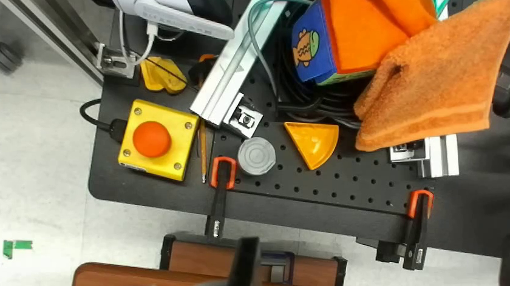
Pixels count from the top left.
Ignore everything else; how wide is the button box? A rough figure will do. 0.08 meters
